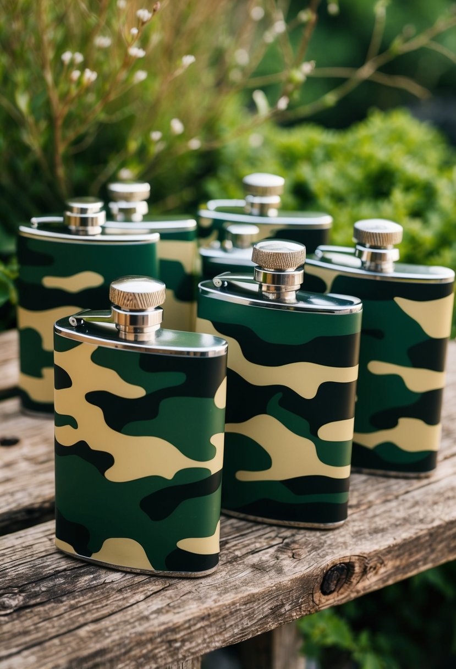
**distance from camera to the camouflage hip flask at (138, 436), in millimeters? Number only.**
511

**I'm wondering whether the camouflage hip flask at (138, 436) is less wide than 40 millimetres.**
No

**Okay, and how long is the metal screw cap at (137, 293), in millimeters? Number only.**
26

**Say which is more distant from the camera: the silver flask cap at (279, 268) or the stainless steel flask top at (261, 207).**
stainless steel flask top

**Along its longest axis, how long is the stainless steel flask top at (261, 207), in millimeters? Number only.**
80

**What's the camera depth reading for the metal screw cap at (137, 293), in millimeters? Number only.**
502

